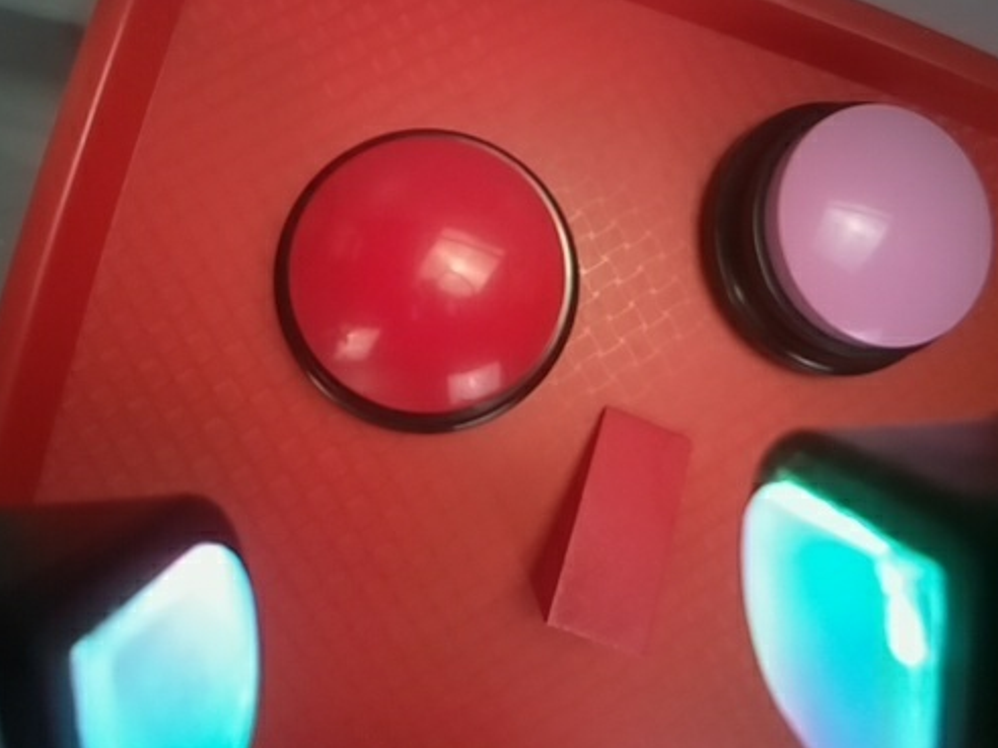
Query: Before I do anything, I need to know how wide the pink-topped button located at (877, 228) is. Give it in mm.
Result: 82
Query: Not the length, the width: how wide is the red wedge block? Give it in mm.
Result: 33
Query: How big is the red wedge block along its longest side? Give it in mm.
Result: 62
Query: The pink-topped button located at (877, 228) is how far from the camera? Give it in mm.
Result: 185
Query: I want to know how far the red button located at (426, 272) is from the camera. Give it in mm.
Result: 166
